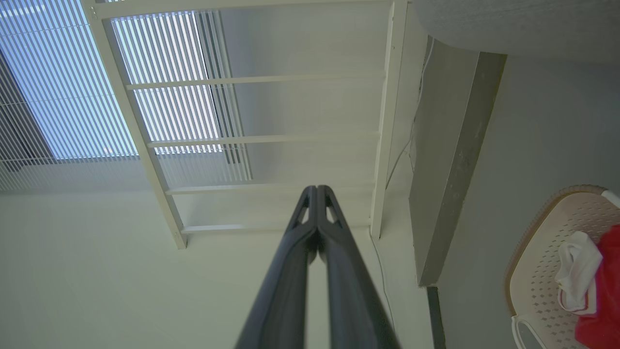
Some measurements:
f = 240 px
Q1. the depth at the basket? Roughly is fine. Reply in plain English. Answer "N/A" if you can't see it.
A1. Around 386 mm.

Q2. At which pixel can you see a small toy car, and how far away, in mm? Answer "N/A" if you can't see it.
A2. N/A

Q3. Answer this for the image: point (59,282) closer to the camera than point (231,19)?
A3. Nope.

